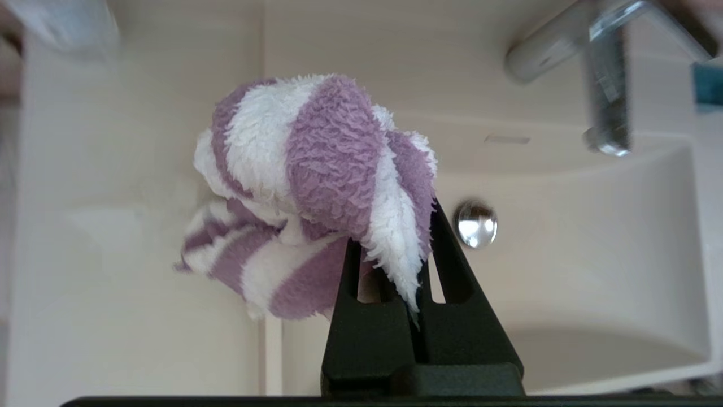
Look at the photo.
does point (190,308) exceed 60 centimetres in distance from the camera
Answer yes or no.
No.
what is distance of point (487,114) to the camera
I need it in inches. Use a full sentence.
From where the picture was taken, point (487,114) is about 17.1 inches away.
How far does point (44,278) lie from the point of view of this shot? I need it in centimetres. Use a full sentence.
Relative to the camera, point (44,278) sits at a depth of 34.6 centimetres.
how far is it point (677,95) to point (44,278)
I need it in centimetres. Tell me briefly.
Straight-line distance, point (677,95) to point (44,278): 79.4 centimetres.
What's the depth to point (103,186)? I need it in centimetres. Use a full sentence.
The range from the camera to point (103,186) is 37.0 centimetres.
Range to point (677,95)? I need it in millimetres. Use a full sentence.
The z-distance from the camera to point (677,95) is 508 millimetres.
